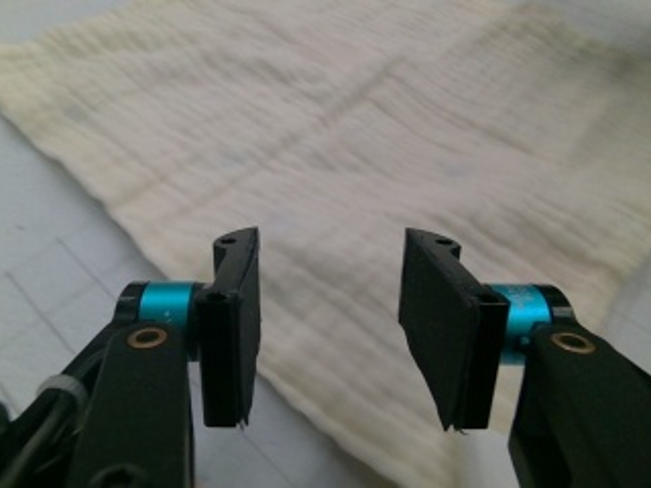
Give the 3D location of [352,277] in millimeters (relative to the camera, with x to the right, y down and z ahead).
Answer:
(9, 12, 156)

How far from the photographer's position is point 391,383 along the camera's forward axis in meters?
0.134

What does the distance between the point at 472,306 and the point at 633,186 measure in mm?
183

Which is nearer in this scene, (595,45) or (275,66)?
(275,66)

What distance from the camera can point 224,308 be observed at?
0.070 metres

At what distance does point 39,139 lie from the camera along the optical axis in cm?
17.6

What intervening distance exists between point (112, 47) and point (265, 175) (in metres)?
0.124

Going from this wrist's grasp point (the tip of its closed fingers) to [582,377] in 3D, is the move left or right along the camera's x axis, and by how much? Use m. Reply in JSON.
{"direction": "right", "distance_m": 0.034}

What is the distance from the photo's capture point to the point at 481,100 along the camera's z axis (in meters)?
0.241

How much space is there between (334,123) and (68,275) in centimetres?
13.4

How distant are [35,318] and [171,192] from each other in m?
0.066

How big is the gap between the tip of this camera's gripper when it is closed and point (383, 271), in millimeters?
51

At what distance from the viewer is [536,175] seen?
20.6 cm

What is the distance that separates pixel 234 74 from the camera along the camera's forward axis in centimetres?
22.3

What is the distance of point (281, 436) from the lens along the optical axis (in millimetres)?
119

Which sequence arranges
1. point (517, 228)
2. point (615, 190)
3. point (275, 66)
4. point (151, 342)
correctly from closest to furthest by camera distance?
point (151, 342)
point (517, 228)
point (615, 190)
point (275, 66)

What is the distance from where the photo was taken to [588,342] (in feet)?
0.234

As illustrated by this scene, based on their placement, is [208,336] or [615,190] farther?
[615,190]

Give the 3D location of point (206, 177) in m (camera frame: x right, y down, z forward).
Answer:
(-0.049, -0.027, 0.175)

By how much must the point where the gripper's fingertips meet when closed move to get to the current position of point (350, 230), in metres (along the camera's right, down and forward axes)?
(0.009, -0.011, 0.056)

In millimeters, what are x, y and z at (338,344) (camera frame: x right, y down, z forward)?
(4, 32, 139)

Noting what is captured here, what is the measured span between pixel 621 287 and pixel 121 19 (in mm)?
277

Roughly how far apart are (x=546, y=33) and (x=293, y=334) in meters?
0.269

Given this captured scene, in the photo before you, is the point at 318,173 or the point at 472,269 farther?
the point at 318,173

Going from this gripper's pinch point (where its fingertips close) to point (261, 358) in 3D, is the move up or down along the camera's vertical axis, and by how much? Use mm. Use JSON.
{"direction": "down", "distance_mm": 28}

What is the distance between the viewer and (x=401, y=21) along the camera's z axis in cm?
28.6

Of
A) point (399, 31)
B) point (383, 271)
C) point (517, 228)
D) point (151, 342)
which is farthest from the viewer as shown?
point (399, 31)
